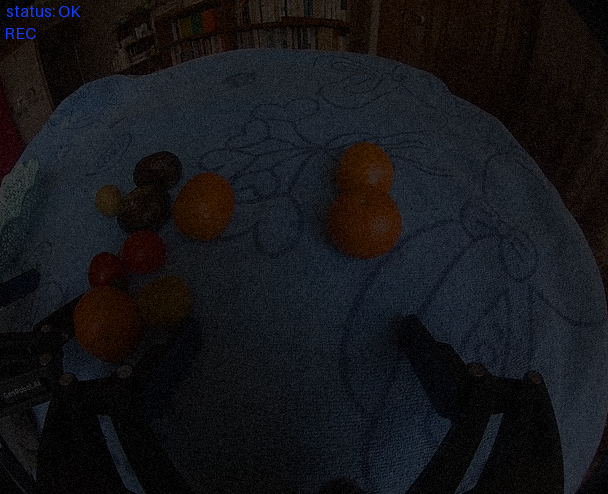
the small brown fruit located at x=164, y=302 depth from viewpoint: 0.095 m.
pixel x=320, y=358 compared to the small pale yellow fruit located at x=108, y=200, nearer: Pixel x=320, y=358.
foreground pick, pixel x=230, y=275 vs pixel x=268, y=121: Pixel x=230, y=275.
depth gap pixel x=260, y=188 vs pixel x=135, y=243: 0.052 m.
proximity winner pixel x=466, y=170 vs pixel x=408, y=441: Pixel x=408, y=441.
